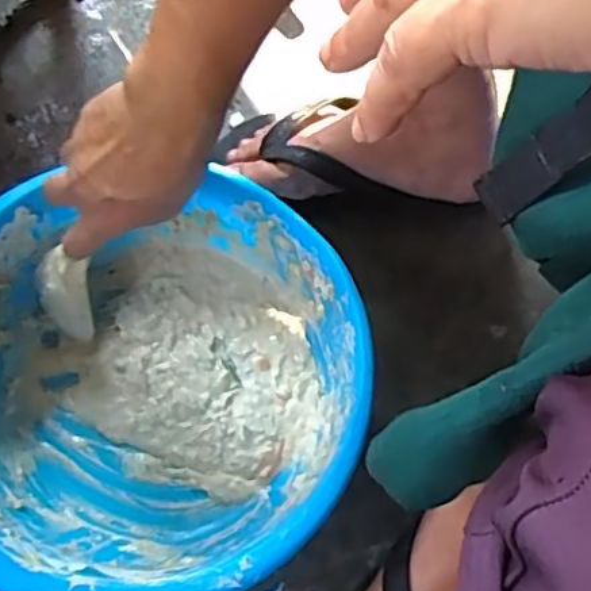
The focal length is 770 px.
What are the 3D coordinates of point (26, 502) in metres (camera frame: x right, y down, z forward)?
(-0.187, 0.144, 0.523)

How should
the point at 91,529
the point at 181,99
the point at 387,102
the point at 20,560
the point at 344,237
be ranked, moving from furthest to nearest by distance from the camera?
1. the point at 344,237
2. the point at 91,529
3. the point at 20,560
4. the point at 181,99
5. the point at 387,102

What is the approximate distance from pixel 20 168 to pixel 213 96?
12.96 inches

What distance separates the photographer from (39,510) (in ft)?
1.719

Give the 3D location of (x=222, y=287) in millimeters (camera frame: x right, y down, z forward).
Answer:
(-55, -6, 579)

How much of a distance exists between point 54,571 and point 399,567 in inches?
8.42

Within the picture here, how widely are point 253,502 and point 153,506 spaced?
0.234ft

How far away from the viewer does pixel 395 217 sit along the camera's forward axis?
2.043ft

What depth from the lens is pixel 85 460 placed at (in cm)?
54.9

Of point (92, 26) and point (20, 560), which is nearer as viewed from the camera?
point (20, 560)

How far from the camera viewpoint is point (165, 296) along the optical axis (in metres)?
0.575

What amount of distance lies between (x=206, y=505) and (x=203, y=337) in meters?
0.121

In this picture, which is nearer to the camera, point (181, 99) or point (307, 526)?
point (181, 99)

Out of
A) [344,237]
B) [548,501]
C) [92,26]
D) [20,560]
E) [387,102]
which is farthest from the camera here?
[92,26]

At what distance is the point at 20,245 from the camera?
21.03 inches

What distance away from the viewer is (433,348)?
0.605 meters

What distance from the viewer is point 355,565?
53.2 centimetres

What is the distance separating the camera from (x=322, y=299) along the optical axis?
0.526 meters

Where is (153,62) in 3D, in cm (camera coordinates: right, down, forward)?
(-6.8, -11.0, 37.0)

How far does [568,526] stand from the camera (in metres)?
0.172

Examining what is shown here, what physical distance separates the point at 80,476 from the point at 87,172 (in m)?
0.236

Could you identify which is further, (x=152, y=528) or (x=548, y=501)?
(x=152, y=528)

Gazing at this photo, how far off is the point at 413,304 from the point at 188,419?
0.200m
